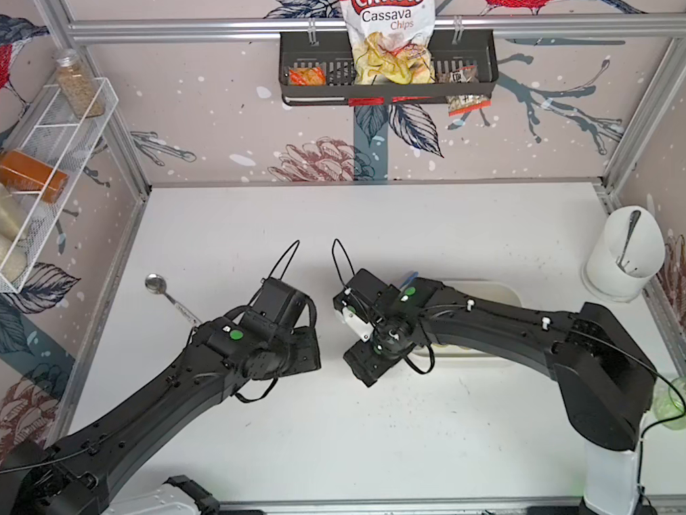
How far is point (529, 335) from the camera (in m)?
0.526
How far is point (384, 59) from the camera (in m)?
0.876
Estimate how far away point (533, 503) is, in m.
0.768
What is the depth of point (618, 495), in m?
0.593
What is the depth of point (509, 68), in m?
1.050
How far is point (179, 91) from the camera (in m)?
1.085
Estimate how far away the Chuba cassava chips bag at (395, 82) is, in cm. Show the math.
Real size ≈ 14.5 cm
Opposite edges: (355, 85), (435, 80)
Size in the image = √((435 − 355)² + (85 − 80)²) = 80 px
Focal length ≈ 490 px
Distance = focal length × real size / size in the image = 490 × 14.5 / 80 = 88.8 cm
